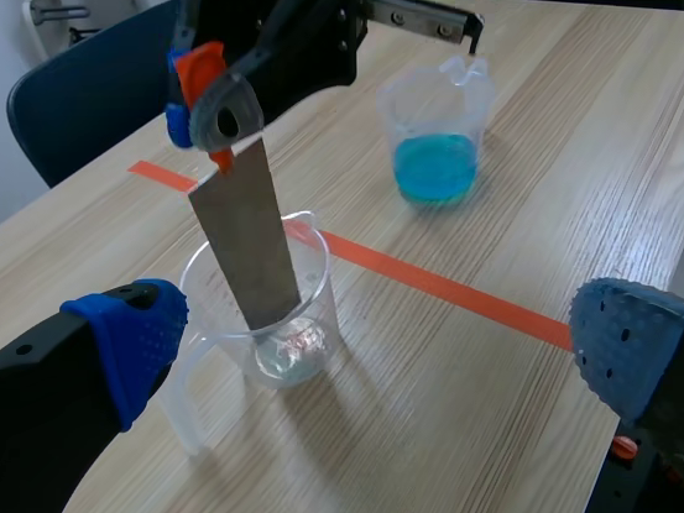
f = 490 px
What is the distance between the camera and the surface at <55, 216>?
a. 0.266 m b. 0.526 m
b.

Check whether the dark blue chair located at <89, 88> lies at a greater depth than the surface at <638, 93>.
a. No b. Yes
b.

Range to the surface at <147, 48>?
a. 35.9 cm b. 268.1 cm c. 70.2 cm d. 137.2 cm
c.

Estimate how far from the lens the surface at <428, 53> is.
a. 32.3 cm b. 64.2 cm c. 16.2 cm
b.

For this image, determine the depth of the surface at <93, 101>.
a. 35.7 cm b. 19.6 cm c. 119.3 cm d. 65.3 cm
d.

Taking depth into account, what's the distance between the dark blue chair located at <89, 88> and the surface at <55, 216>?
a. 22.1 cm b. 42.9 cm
a.

